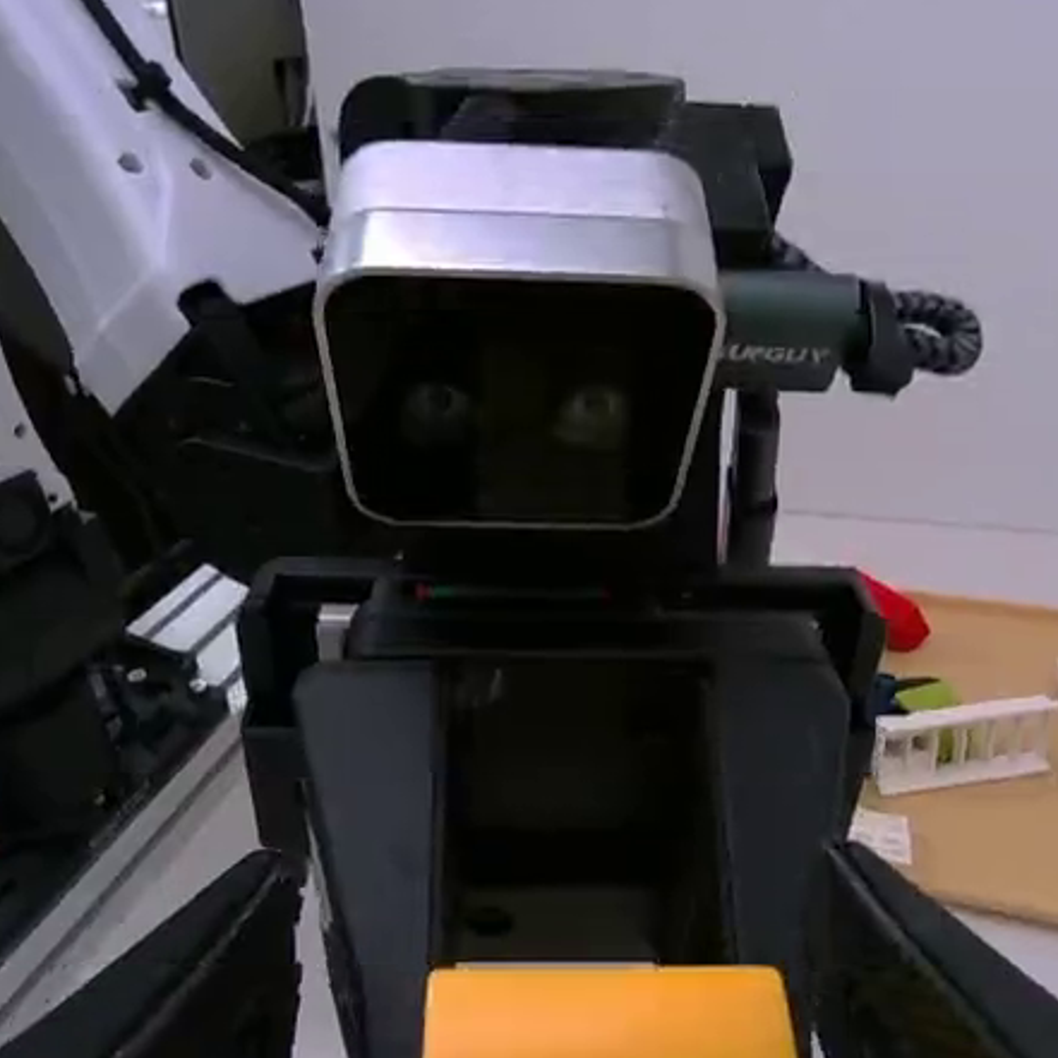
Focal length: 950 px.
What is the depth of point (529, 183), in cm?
10.1
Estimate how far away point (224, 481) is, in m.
0.23
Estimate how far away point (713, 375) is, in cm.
10.6
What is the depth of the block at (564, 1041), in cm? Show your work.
Actual span ≈ 3.1 cm
Edge pixels: (423, 1041), (792, 1041)
Span in the image = 792 - 423 = 369 px
Distance = focal length × actual span / span in the image = 950 × 3.1 / 369 = 8.0 cm
